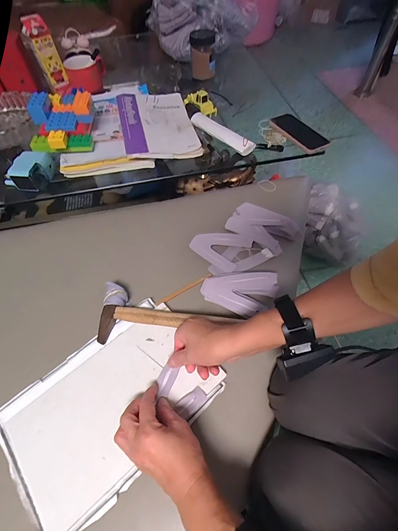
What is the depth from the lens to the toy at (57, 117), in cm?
65.7
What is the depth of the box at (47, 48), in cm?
78.4
